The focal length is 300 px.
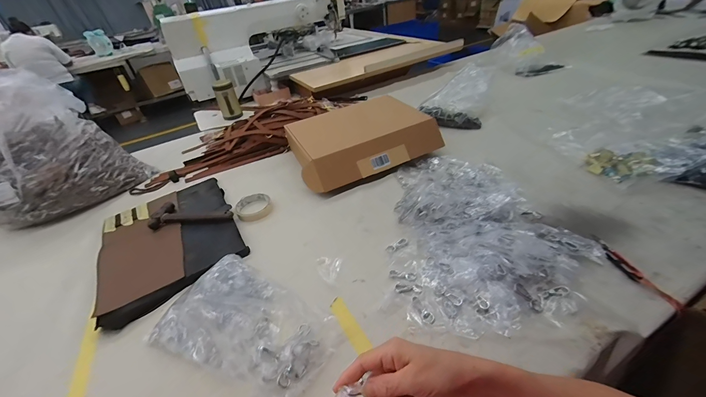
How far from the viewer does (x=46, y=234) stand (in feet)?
2.493

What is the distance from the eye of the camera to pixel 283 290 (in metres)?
0.505

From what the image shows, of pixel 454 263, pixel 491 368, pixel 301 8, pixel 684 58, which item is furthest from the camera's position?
pixel 301 8

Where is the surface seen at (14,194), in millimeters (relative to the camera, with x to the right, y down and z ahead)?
(-817, -11, 725)

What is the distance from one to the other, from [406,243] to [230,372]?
35.3 centimetres

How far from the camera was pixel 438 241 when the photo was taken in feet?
1.772

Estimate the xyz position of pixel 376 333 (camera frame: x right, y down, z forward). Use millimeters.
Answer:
(35, 201, 446)

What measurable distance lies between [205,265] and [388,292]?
35.8 cm

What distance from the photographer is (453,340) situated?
1.386 feet

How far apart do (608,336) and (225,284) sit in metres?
0.564

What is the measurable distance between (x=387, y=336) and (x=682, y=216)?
24.55 inches

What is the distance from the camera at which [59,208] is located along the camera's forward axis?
79.2 centimetres

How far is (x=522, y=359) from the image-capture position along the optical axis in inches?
15.55

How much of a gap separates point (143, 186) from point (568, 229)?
3.580ft

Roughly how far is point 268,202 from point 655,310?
72.3 centimetres

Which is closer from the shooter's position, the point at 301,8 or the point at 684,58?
the point at 684,58

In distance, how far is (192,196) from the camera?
0.781m

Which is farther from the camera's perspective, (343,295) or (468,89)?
(468,89)

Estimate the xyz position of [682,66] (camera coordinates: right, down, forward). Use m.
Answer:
(1.265, -0.506, 1.154)

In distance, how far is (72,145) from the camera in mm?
819

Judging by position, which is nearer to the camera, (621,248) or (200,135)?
(621,248)

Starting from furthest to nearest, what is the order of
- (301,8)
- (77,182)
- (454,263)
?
(301,8) > (77,182) > (454,263)

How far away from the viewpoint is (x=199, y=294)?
1.584 feet
